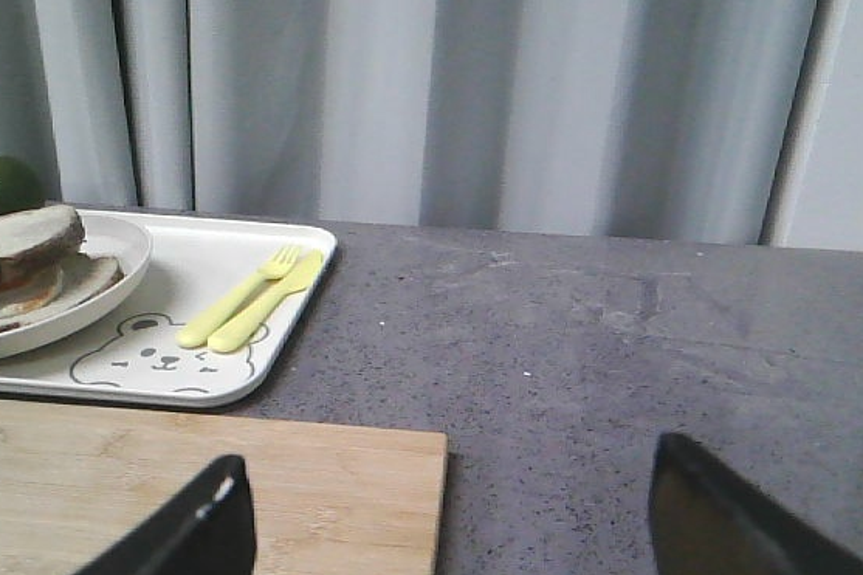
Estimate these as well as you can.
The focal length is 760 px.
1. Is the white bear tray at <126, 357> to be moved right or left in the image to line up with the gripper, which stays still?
Right.
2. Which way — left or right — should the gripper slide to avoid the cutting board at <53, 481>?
Right.
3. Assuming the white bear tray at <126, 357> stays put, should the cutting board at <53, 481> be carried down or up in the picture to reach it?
Up.
